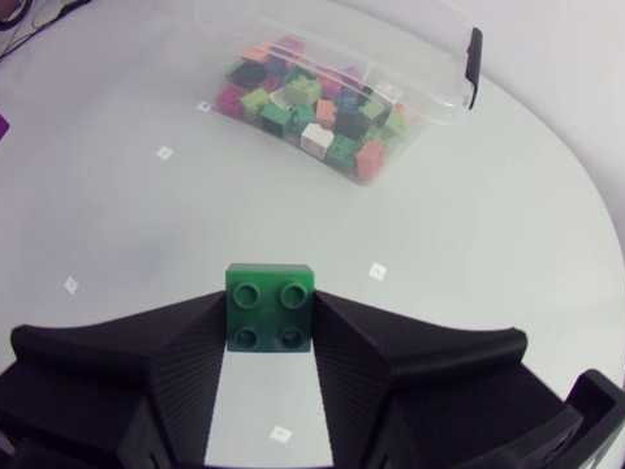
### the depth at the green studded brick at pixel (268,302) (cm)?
~10.2 cm

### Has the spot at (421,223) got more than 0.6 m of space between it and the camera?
Nope

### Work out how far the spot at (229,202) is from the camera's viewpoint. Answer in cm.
~30.9 cm

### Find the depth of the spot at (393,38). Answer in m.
~0.328 m

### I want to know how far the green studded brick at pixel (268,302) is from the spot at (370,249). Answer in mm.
~225 mm

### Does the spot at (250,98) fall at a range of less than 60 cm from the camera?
Yep

